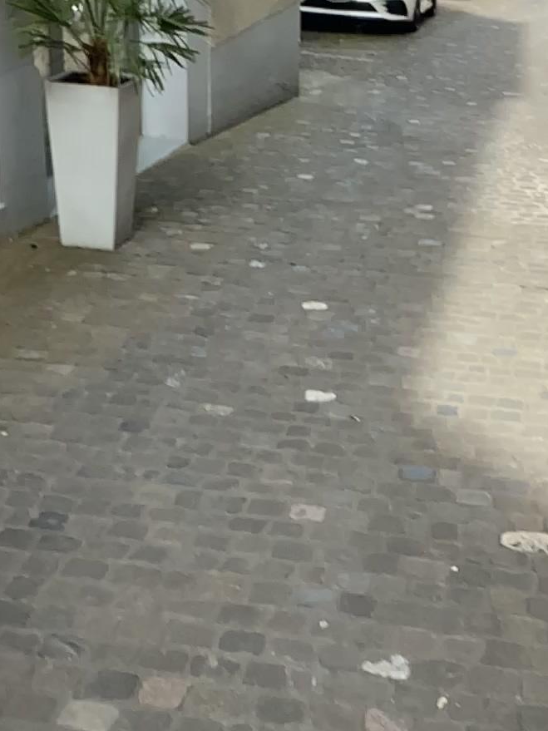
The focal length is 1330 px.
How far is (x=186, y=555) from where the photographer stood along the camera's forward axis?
3.23 meters

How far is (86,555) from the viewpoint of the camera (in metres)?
3.21

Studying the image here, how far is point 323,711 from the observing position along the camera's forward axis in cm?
267

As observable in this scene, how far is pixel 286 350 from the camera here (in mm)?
4636

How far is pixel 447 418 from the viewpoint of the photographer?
4119 millimetres

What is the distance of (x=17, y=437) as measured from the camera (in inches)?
151

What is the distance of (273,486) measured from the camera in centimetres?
361

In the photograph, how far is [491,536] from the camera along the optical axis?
11.2 ft

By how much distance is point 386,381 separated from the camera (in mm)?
4392

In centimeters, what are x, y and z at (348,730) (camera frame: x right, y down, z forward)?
(14, 71, 262)

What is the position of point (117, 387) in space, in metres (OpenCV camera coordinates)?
(-0.49, 0.07, 4.23)
